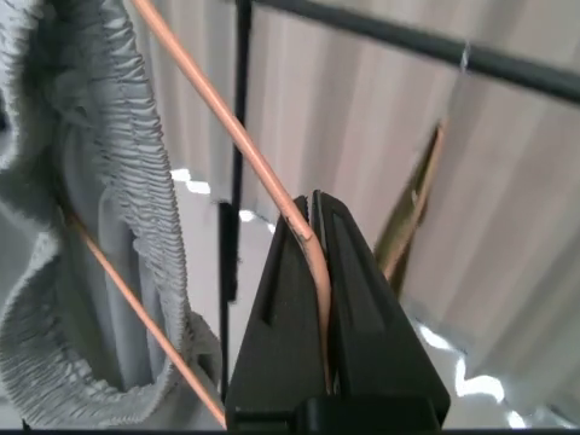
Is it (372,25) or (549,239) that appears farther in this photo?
(549,239)

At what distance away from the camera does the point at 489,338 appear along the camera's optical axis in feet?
4.255

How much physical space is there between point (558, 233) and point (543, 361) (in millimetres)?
446

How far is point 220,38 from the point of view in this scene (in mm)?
1501

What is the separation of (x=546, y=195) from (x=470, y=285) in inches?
15.19

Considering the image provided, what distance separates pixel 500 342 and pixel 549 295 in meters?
0.241

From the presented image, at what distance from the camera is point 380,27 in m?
0.418

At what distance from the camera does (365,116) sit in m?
1.306

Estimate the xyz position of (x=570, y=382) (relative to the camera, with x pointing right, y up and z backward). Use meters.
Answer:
(0.849, -0.500, -1.199)

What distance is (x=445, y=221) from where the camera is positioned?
1.262 meters

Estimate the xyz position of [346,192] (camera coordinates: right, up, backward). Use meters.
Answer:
(0.208, 0.095, -1.502)

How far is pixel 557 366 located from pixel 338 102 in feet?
3.498

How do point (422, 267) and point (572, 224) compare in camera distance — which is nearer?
point (572, 224)

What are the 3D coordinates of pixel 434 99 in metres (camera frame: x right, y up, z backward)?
(0.406, 0.335, -1.119)

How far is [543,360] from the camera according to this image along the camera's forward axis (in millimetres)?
1214

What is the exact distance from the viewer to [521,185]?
104.9cm

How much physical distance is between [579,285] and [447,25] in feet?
2.509

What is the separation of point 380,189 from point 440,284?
0.389 meters

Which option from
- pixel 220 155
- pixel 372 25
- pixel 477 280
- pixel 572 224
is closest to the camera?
pixel 372 25

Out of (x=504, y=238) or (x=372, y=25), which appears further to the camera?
(x=504, y=238)

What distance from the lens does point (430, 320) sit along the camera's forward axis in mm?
1456

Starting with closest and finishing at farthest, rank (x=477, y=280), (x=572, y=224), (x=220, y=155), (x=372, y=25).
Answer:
(x=372, y=25) < (x=572, y=224) < (x=477, y=280) < (x=220, y=155)

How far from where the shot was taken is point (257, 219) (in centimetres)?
193.1
